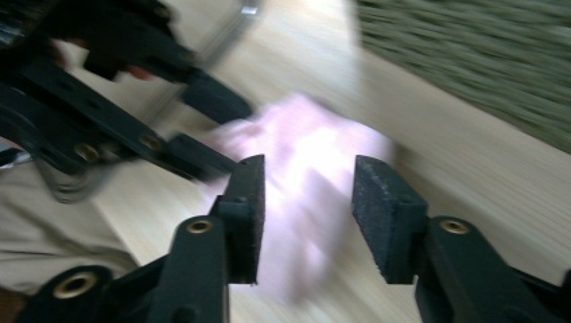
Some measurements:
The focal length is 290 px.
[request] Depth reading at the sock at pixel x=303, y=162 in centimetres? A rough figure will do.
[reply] 14 centimetres
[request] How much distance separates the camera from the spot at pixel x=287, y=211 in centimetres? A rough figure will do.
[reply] 14 centimetres
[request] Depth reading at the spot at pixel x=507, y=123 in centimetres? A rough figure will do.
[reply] 13 centimetres
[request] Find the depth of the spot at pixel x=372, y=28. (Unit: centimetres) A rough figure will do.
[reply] 14 centimetres
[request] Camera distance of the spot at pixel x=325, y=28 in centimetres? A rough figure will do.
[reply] 17 centimetres
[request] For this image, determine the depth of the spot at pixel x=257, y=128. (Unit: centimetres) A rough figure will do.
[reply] 15 centimetres
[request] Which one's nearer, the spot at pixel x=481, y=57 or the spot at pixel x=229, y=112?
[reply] the spot at pixel x=481, y=57
